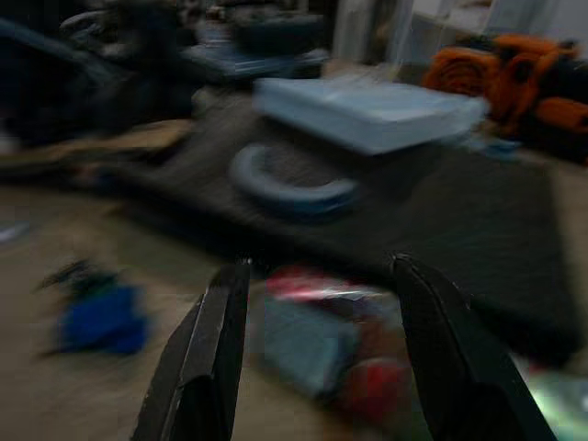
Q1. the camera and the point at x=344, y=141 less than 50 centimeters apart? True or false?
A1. True

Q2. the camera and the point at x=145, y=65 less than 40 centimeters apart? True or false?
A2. True

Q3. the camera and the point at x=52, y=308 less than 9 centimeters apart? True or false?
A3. False

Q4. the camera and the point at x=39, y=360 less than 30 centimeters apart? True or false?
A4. True

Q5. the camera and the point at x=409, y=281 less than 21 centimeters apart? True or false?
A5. True

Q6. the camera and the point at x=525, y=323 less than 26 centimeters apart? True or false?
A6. True

